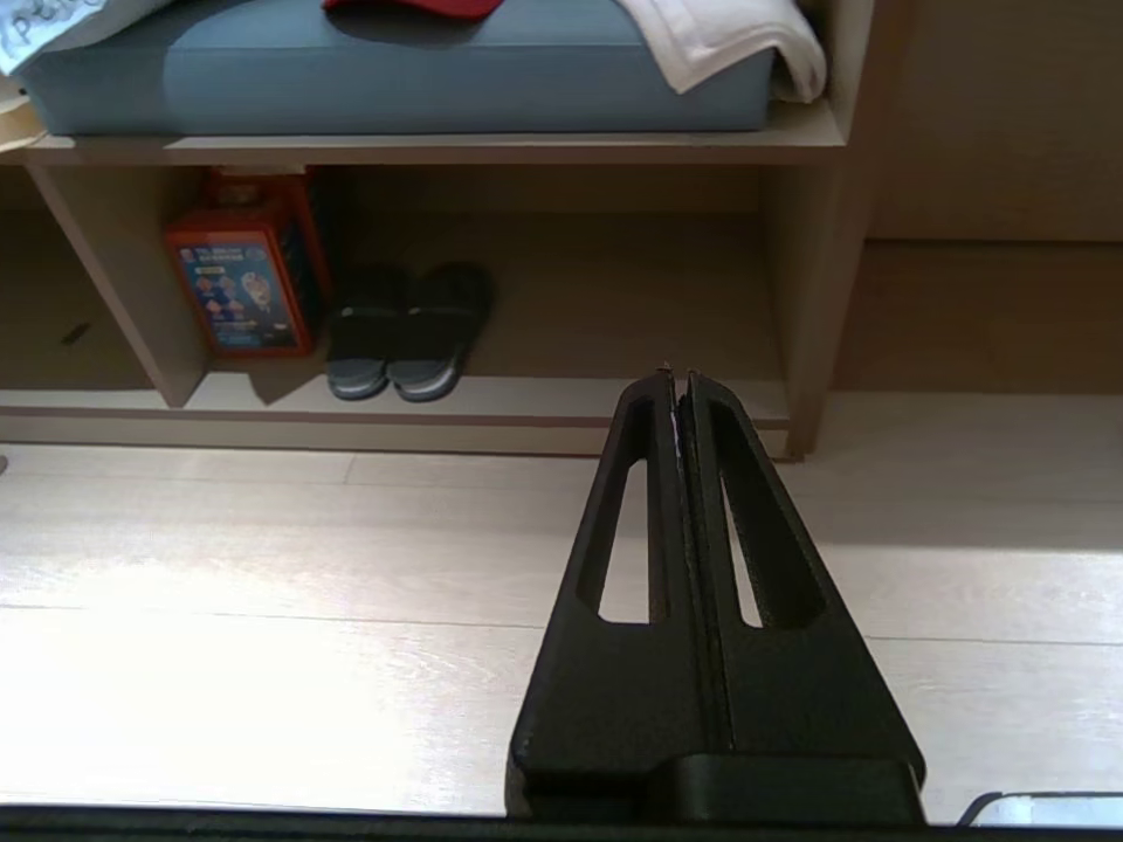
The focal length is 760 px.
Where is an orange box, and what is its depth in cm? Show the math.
Location: (236, 247)
Opposite edges: (226, 207), (268, 355)
Size in pixels = sqrt((268 - 226)^2 + (355 - 207)^2) = 154 px
True size: about 19.8 cm
Distance from the camera = focal length * true size / size in pixels = 760 * 19.8 / 154 = 97.7 cm
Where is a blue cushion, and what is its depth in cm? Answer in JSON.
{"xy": [231, 66], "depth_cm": 69.4}
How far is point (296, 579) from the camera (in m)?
0.890
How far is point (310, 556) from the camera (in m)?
0.910
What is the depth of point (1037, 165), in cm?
122.0
